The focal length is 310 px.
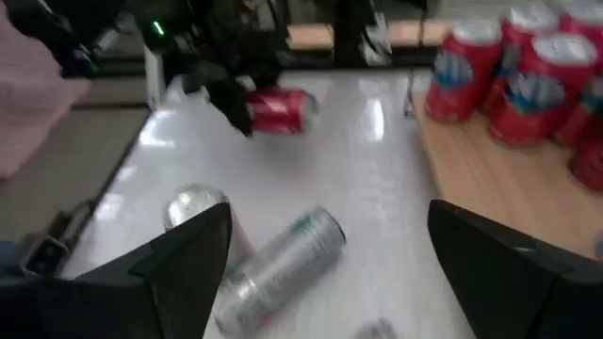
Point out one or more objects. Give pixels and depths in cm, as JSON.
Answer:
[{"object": "shelf", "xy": [471, 179], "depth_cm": 36.2}, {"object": "red can", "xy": [281, 107], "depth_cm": 35.0}]

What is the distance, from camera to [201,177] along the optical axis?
0.47 meters

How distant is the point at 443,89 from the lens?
38.8 cm

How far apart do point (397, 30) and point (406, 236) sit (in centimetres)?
49.4

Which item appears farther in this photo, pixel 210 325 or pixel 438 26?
pixel 438 26

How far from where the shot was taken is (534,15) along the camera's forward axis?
0.36 m

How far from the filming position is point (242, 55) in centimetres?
39.8

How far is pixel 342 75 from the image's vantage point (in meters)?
0.60

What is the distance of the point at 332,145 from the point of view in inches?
19.07

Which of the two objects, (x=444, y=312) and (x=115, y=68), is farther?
(x=115, y=68)

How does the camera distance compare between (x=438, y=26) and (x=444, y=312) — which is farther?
(x=438, y=26)

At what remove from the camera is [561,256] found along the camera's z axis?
70 mm

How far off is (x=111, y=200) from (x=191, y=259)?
462 mm

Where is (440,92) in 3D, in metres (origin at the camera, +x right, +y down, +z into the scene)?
(0.183, -0.098, 0.394)

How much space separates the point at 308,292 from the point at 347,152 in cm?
21.9

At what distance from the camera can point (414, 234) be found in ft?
1.23

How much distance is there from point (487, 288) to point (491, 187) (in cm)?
32.2

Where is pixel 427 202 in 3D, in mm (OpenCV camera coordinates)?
(168, 46, 399)
